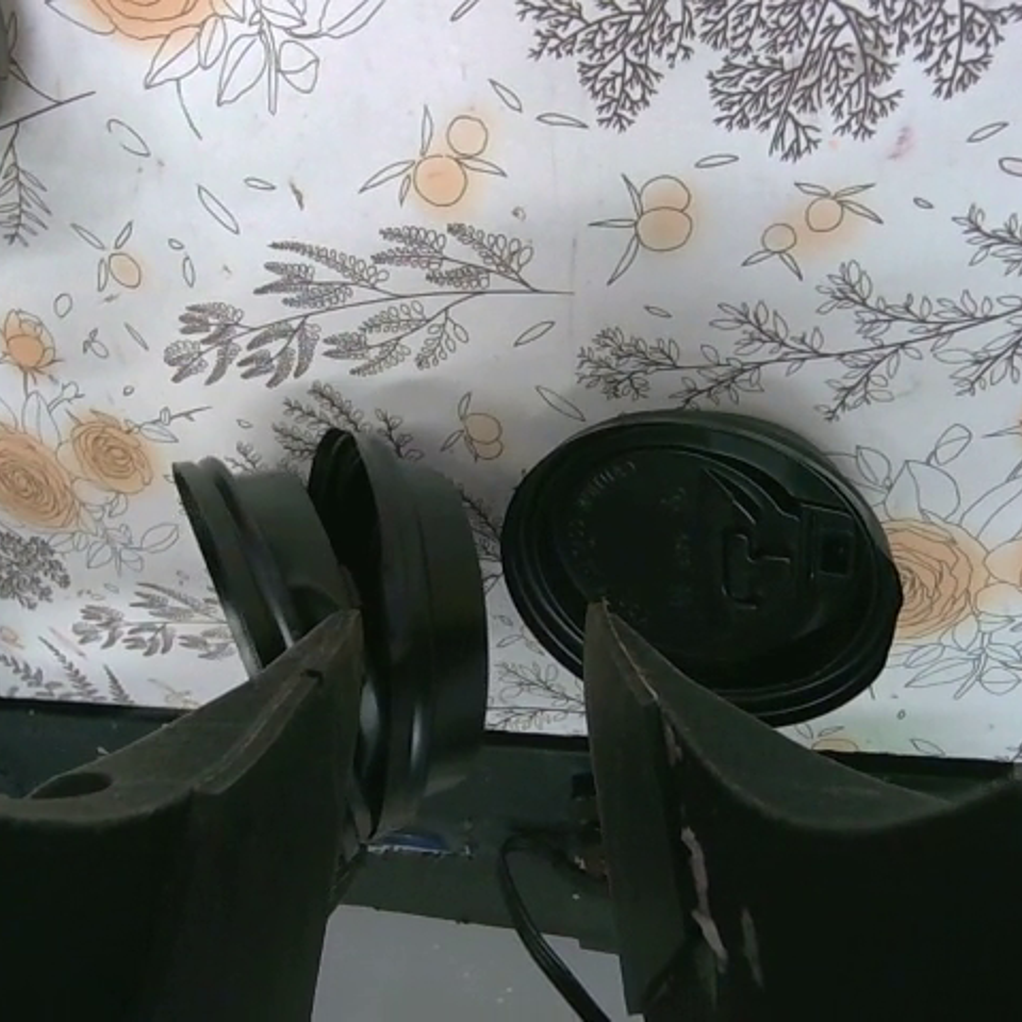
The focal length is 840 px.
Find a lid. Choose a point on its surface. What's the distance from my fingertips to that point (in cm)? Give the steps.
Where the fingertips would meet: at (472, 628), depth ≈ 14.9 cm
Lid: at (707, 522), depth ≈ 19.8 cm
Ahead = object depth - fingertip depth = 19.8 - 14.9 = 4.9 cm
Right of the fingertips ≈ 5.5 cm
Down from the fingertips ≈ -1.9 cm
Straight-line distance = sqrt(ahead^2 + right^2 + down^2) = sqrt(4.9^2 + 5.5^2 + (-1.9)^2) = 7.6 cm
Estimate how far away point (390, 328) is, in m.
0.200
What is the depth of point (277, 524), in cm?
17.4
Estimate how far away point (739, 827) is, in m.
0.059
